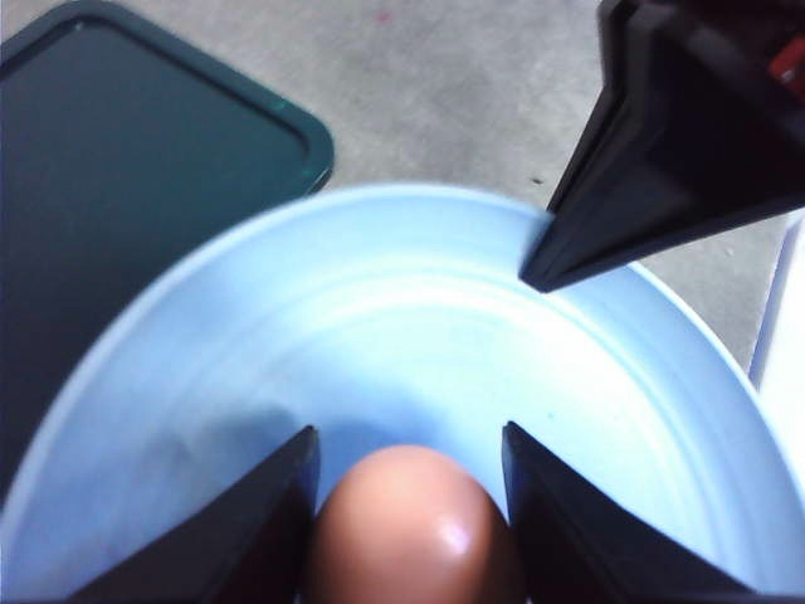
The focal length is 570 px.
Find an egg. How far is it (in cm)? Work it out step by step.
Pixel: (409, 531)
Edge pixels: (315, 524), (506, 524)
Span in pixels = 506 - 315 = 191 px
Physical span: about 3.5 cm
Distance = focal length * physical span / span in pixels = 570 * 3.5 / 191 = 10.4 cm
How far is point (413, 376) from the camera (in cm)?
18.8
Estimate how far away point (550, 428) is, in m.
0.189
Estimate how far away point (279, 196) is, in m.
0.264
